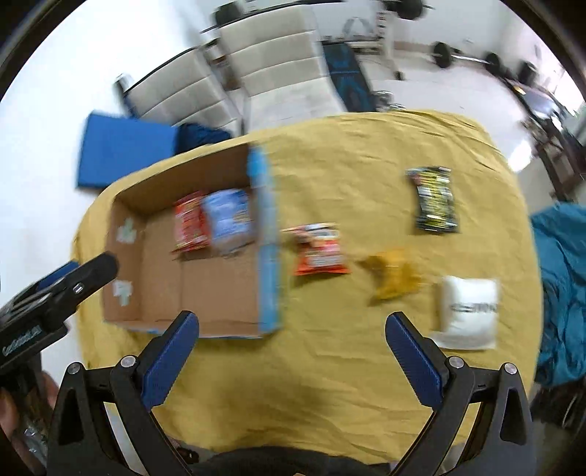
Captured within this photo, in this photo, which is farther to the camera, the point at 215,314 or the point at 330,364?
the point at 215,314

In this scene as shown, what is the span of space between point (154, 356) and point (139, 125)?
0.925 meters

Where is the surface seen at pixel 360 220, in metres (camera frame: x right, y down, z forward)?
(0.107, -0.043, 0.334)

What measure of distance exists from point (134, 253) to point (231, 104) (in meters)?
0.771

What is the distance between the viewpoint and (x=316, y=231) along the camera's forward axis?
31.1 cm

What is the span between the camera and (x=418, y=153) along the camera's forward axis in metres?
0.331

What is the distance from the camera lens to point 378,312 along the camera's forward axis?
0.969 ft

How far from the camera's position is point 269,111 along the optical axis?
0.832m

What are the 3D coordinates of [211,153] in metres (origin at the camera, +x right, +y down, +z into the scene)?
(-0.115, -0.138, 0.293)

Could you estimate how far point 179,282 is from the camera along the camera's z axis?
0.376 meters

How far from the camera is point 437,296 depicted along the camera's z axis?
0.911ft

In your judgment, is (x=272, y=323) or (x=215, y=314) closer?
(x=272, y=323)

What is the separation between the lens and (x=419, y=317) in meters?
0.279

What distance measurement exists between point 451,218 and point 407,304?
157mm

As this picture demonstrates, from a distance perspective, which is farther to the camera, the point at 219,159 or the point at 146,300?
the point at 146,300

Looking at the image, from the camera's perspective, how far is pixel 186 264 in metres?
0.380

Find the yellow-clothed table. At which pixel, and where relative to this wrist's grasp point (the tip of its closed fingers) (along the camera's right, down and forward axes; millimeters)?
[330, 385], offset (57, 164, 155)

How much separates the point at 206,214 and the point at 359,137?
306 millimetres
